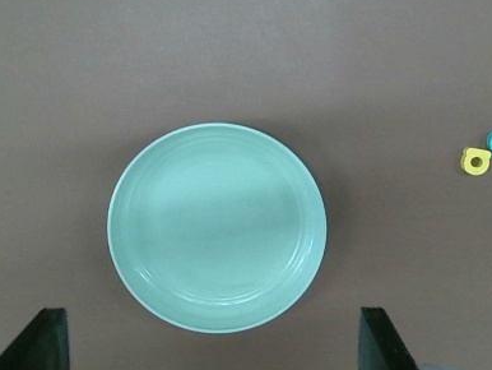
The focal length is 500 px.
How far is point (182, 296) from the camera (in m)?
0.469
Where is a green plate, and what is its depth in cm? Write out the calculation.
Pixel: (218, 229)
Opposite edges: (107, 228), (325, 228)
Apparent size = 325 - 107 = 218 px
True size: about 19.6 cm
Depth = focal length * true size / apparent size = 500 * 19.6 / 218 = 45.0 cm
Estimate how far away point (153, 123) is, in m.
0.458
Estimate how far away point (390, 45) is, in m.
0.451
